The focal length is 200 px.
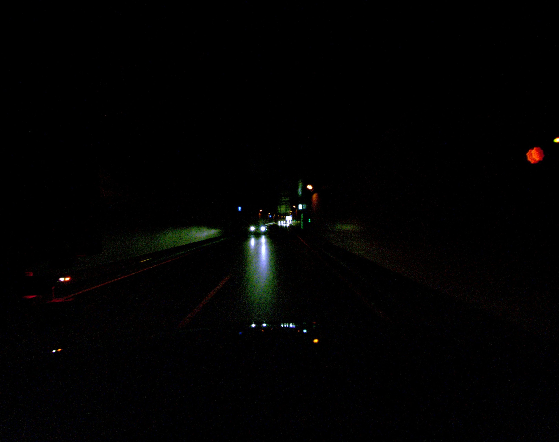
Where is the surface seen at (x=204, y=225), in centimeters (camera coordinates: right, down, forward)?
(-593, 18, 1535)

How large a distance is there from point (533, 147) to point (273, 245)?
483 inches

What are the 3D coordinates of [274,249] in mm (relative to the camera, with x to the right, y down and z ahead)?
(-378, 1553, 11756)

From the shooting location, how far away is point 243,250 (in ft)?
37.7

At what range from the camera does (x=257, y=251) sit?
36.3 feet

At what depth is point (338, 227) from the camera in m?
9.60

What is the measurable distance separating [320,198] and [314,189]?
284cm

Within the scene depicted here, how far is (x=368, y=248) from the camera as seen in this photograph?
6.16m

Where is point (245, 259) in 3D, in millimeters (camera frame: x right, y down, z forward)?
(-1542, 1616, 8626)

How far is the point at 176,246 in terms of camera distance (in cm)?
1124

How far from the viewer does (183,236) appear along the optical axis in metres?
12.1

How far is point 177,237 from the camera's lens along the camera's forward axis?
11.4 m

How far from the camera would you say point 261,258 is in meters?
9.01

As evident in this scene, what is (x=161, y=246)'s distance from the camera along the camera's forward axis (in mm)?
9871
